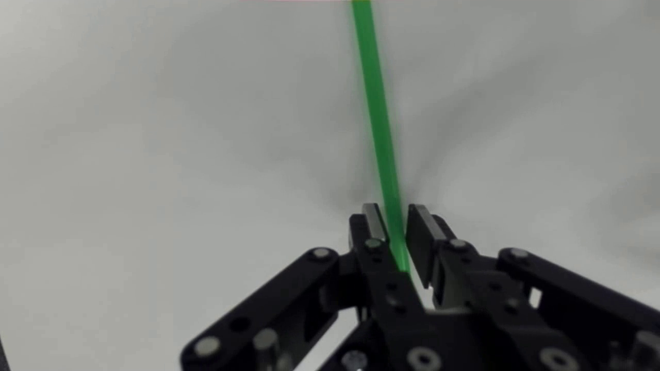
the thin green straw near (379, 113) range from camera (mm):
159
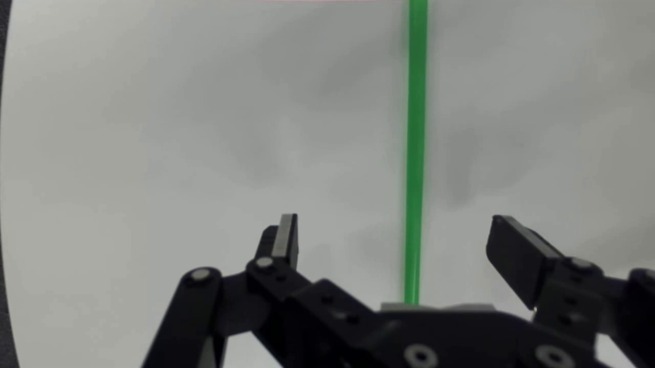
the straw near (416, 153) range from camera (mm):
172
